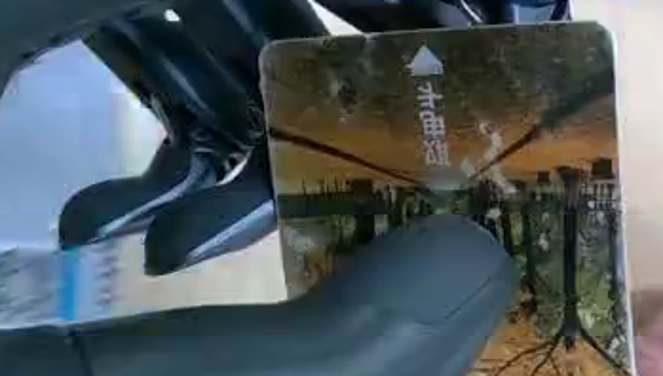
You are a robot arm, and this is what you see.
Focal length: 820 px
**Camera-to-spot at pixel (x=61, y=94) range (cm)?**
26.1 cm

**What distance is the spot at pixel (x=650, y=73) from the camera at (cm)?**
41.8 cm

**Tell me the distance from the viewpoint to the spot at pixel (x=648, y=101). Report lengths in cm.**
41.5 cm

**Guess how far the spot at pixel (x=141, y=122) is from the lens. Report lengths in cm.**
27.8 cm

**is the spot at pixel (x=76, y=80) behind the spot at pixel (x=646, y=56) depth-wise
Yes or no?**
no

**I want to know how far the spot at pixel (x=141, y=122) is from the spot at pixel (x=76, y=80). Report lengths in cm.**
2.3 cm

**Measure how far the spot at pixel (x=650, y=73) and the spot at pixel (x=646, y=56) are from each other. Report lengths in cm.**
1.0 cm

